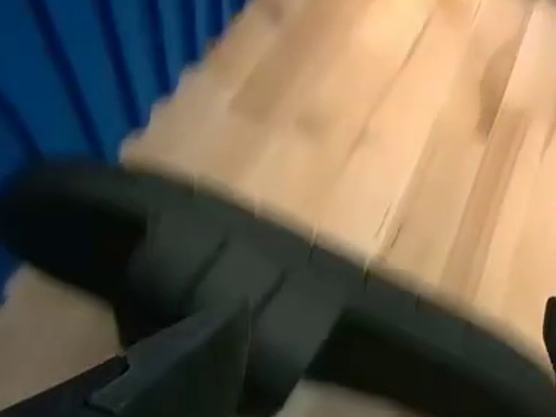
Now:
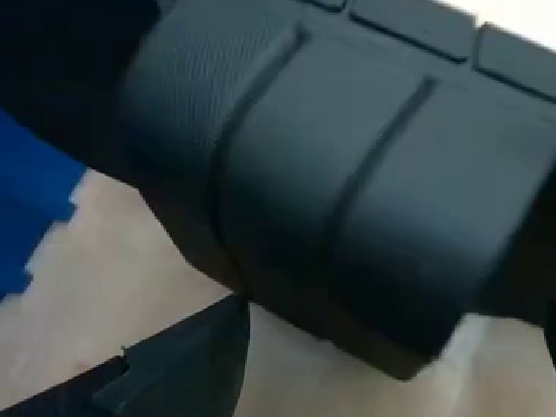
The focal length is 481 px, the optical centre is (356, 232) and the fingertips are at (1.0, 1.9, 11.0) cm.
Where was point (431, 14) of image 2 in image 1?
[288, 237]
